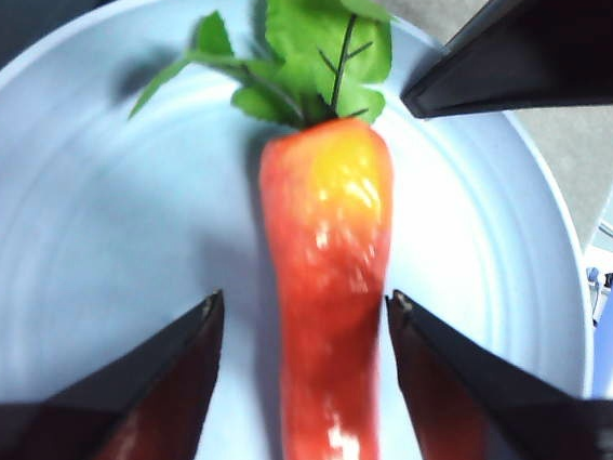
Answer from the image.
Question: Sighting down the gripper, is the plate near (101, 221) within 5 cm of that line?
Answer: nope

Question: How far should I advance the hand so its fingertips are level with the plate (cm)? Round it. Leave out the unit.
Answer: 3

Question: What's the approach-axis offset to the green vegetable from the fingertips (cm)? Round it. Leave out the unit.
Answer: 7

Question: Where do I need to move, side to side and up and down, to be pointing at the green vegetable (cm)? Round it. Leave out the unit. Positive means right and down.
Answer: [1, -7]

